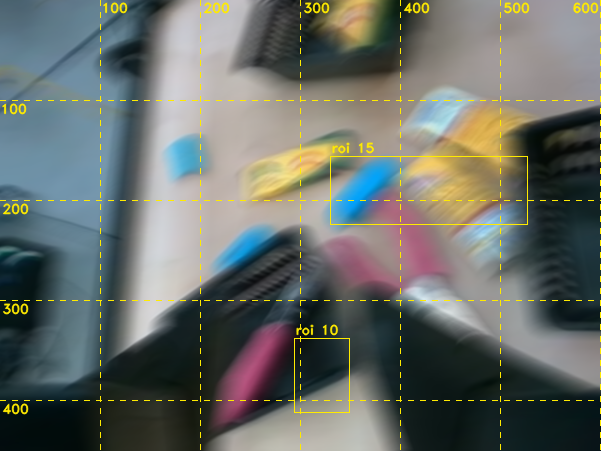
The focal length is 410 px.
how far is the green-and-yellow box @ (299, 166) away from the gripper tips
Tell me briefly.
From the end effector fingertips to the green-and-yellow box @ (299, 166) it is 0.277 m.
